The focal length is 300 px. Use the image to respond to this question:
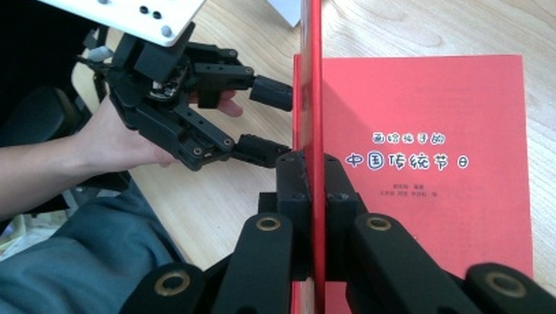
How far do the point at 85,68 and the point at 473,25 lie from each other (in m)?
0.517

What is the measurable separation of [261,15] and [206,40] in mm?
79

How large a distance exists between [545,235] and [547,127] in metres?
0.082

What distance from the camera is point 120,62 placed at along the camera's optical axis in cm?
18.4

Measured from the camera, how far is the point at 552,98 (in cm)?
22.4

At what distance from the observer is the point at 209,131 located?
20.7cm

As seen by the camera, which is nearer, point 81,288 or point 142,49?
point 142,49

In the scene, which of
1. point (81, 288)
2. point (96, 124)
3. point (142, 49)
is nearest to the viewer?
point (142, 49)

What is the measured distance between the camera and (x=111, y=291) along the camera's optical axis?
0.305 m

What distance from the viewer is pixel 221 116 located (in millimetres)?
354

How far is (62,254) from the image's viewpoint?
0.327 m

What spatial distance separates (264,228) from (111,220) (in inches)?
15.54

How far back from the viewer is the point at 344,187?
0.084m

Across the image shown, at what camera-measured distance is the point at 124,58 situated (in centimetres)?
18.2

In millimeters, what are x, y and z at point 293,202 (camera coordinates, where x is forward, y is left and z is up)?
(77, -4, -12)

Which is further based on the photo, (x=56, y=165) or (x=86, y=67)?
(x=86, y=67)

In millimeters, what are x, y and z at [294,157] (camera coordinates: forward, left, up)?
(105, -6, 0)

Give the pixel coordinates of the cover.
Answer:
[310, 97]

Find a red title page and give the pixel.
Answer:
(429, 131)
